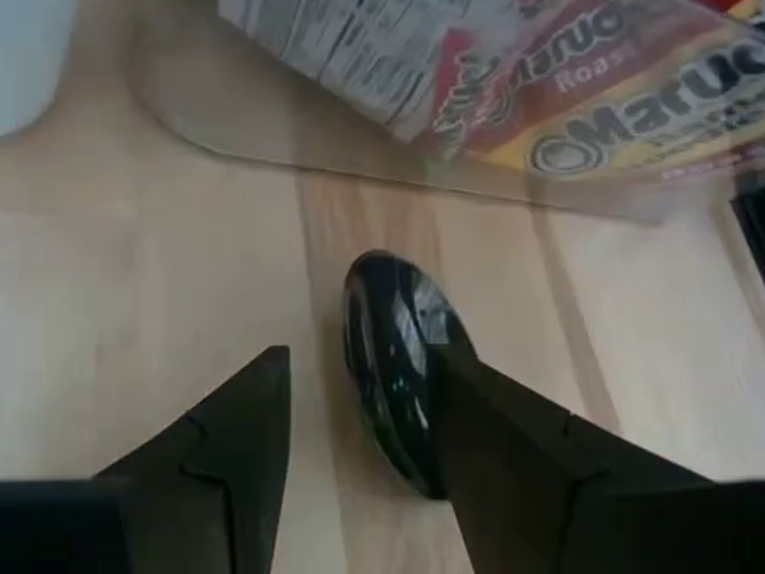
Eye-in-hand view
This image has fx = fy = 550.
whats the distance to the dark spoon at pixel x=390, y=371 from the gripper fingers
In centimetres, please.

0.8 centimetres

